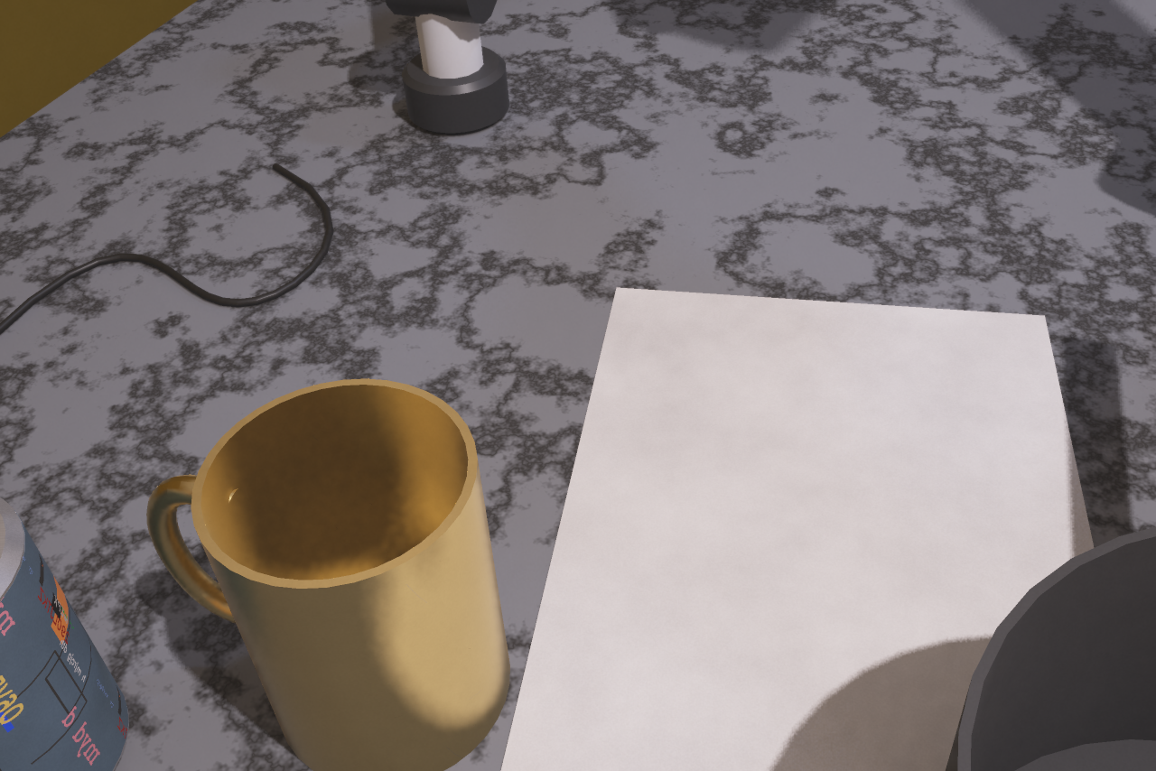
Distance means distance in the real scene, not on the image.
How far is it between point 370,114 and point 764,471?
0.410 m

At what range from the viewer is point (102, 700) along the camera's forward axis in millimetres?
390

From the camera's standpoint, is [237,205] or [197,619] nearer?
[197,619]

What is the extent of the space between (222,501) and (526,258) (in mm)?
296

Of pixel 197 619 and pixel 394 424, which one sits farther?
pixel 197 619

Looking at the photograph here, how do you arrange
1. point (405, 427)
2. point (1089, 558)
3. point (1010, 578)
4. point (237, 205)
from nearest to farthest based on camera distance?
1. point (1089, 558)
2. point (405, 427)
3. point (1010, 578)
4. point (237, 205)

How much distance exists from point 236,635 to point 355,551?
0.202 ft

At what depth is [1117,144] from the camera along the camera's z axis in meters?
0.683

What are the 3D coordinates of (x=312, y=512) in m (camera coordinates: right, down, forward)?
(-0.098, 0.047, 0.412)

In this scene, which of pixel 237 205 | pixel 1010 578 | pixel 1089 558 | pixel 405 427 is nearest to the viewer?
pixel 1089 558

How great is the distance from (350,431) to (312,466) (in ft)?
0.066

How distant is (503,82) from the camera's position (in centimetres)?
72.7

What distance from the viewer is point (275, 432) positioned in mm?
380

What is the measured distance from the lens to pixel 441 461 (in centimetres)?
39.2

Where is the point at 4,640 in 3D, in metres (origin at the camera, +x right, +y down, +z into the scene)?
(-0.173, 0.077, 0.336)

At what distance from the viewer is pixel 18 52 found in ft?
2.488

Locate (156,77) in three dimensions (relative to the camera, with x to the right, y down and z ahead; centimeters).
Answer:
(-30.8, -22.5, 81.5)

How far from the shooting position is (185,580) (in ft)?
1.335

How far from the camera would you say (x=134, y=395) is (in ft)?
1.822

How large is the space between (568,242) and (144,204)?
268mm

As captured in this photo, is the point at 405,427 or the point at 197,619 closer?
the point at 405,427

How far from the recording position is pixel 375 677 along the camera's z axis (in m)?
0.349

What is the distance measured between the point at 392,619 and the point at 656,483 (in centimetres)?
18.6
